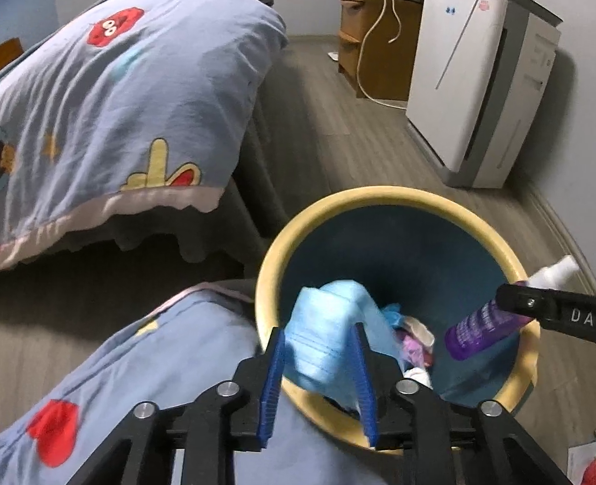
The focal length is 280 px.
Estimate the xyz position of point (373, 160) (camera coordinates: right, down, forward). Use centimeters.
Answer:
(22.0, -24.8, 80.0)

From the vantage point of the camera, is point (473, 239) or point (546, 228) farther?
point (546, 228)

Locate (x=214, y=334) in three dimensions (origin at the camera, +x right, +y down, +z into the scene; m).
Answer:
(-0.072, 0.076, 0.225)

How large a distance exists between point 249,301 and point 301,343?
20.9 cm

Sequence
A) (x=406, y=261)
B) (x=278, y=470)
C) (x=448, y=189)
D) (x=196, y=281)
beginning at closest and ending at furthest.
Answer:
(x=278, y=470), (x=406, y=261), (x=196, y=281), (x=448, y=189)

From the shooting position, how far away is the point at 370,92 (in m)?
1.109

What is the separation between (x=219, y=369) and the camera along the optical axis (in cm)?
20.4

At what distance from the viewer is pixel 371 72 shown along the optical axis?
1.031 meters

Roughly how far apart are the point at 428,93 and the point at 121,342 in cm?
94.5

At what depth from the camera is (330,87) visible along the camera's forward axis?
4.067 feet

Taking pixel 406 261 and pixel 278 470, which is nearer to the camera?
pixel 278 470

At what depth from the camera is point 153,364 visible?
20.5cm

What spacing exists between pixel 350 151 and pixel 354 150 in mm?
16

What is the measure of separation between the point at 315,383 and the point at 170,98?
216mm

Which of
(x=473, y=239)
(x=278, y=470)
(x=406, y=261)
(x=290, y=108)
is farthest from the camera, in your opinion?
(x=290, y=108)

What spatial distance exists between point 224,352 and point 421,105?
91.5 cm

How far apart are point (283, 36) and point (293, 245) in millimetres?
218

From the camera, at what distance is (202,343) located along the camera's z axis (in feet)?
0.715

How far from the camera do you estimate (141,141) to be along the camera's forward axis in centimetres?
19.2

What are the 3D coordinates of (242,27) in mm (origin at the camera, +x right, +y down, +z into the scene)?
(-55, -198, 201)

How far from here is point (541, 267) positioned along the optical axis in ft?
1.732

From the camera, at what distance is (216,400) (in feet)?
0.224

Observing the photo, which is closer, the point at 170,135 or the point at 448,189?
the point at 170,135
